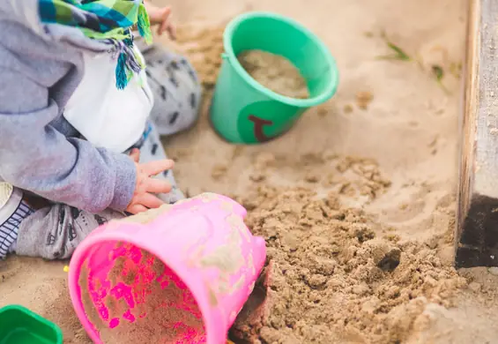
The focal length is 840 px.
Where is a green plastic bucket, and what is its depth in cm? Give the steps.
Pixel: (257, 100)
Edge pixels: (226, 139), (303, 26)
Span in the image = √((303 - 226)² + (139 - 26)²) = 137 px
Actual span ≈ 19.2 cm
Distance = focal length × actual span / span in the image = 840 × 19.2 / 137 = 117.7 cm
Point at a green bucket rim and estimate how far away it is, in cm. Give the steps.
Pixel: (266, 90)
Edge pixels: (226, 27), (335, 93)
Span in the image = √((335 - 226)² + (93 - 27)²) = 127 px
Actual span ≈ 16.8 cm
Distance = focal length × actual span / span in the image = 840 × 16.8 / 127 = 111.1 cm
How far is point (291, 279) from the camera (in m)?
0.983
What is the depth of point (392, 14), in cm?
135.7
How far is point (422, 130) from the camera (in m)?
1.204
